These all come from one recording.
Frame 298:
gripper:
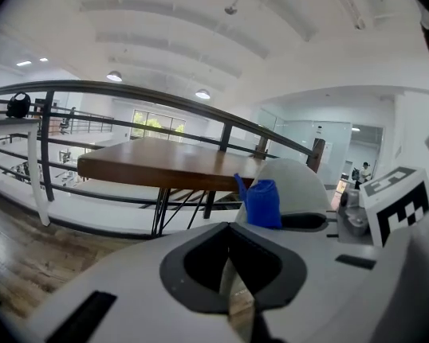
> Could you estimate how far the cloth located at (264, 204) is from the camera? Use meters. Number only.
0.13
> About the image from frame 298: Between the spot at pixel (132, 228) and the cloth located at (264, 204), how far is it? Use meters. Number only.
0.99
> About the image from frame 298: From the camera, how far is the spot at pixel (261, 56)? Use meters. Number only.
2.49
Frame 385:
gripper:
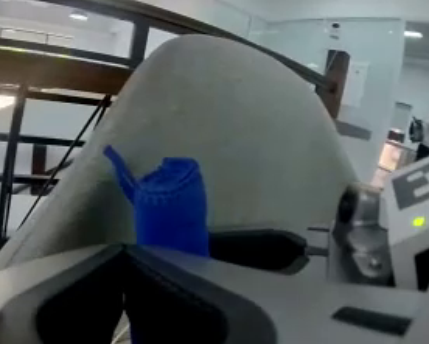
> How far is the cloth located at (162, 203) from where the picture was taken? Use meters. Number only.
0.13
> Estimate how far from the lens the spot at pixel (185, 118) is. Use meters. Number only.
0.20
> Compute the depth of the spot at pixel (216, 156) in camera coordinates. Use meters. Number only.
0.22
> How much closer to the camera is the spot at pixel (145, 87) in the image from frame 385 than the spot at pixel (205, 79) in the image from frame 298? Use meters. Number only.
4.11
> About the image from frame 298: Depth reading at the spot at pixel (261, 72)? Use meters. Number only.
2.71
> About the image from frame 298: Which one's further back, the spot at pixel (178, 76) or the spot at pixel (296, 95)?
spot at pixel (178, 76)
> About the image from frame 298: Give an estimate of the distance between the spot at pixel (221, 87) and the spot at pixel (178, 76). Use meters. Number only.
1.95
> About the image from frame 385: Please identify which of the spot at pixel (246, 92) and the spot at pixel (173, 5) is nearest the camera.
spot at pixel (246, 92)
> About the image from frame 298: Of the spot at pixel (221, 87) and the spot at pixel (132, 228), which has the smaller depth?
spot at pixel (132, 228)
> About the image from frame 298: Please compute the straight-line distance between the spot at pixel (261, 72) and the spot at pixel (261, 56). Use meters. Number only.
0.56
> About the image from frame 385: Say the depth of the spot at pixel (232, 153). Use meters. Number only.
0.24
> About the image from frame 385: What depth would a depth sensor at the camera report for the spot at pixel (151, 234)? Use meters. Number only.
0.14
